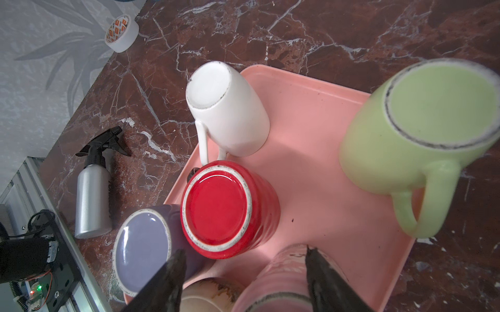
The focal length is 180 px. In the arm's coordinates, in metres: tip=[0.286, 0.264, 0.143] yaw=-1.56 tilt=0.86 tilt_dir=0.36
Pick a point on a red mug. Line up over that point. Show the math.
Red mug: pixel (216, 208)
Going straight down, the gripper lands at: (282, 237)
Offset right in the image ≈ -0.042 m
Offset up in the image ≈ 0.028 m
Image right, in the arm's axes = (cos(yaw), sin(yaw)) = (cos(-1.56), sin(-1.56)) = (0.011, -1.000)
Image up, in the arm's axes = (-sin(yaw), cos(yaw)) = (1.000, 0.011)
Move = offset right * image right + offset up * image up = -0.042 * (0.011, -1.000) + 0.028 * (1.000, 0.011) = (0.028, 0.042) m
Goal = tip + move = (0.286, 0.264) + (0.028, 0.042) = (0.314, 0.306) m
Distance to move = sqrt(0.028^2 + 0.042^2) = 0.050 m
Lined up before moving (within 0.02 m)? 0.050 >= 0.02, so no
